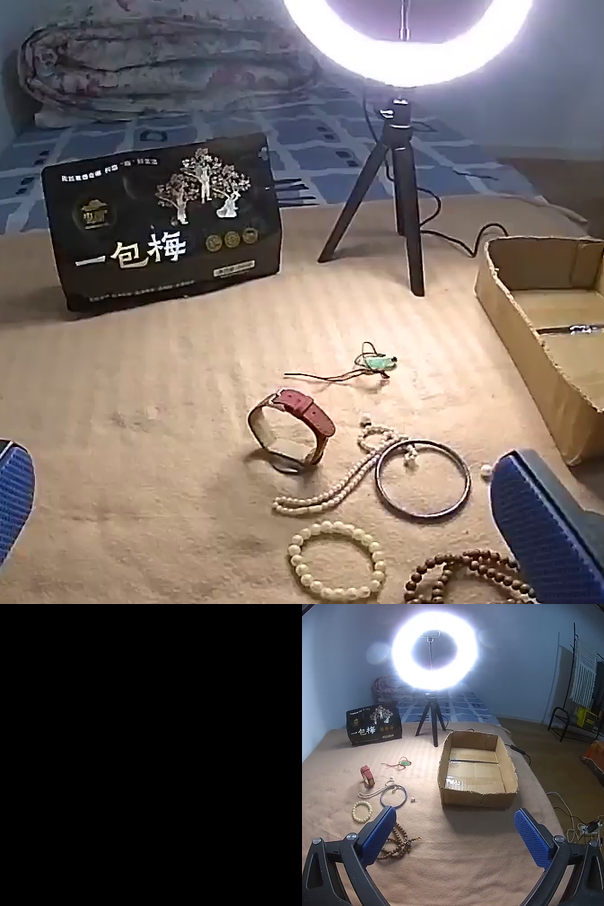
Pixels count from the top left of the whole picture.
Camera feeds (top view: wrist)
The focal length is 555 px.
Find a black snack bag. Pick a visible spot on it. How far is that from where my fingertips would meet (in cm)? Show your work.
Where the fingertips would meet: pixel (255, 436), depth ≈ 13.1 cm
Black snack bag: pixel (166, 225), depth ≈ 55.1 cm
Ahead = object depth − fingertip depth = 55.1 − 13.1 = 42.0 cm
Right of the fingertips ≈ -9.0 cm
Down from the fingertips ≈ -10.3 cm
Distance = √(ahead² + right² + down²) = √(42.0² + (-9.0)² + (-10.3)²) = 44.2 cm
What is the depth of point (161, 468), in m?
0.39
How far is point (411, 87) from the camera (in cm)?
51.5
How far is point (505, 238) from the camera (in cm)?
54.0
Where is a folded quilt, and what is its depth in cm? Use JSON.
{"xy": [166, 50], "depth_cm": 117.5}
